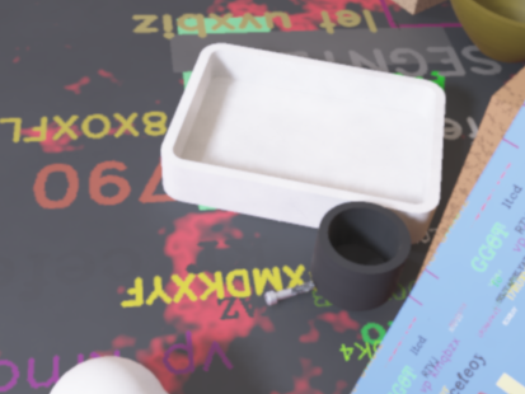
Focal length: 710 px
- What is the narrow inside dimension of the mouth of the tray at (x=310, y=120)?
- 3.7 inches.
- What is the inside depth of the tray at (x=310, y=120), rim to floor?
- 0.8 inches.
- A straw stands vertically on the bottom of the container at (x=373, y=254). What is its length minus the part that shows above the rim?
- 1.1 inches.
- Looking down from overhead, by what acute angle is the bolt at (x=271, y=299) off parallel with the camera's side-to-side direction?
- 23 deg.
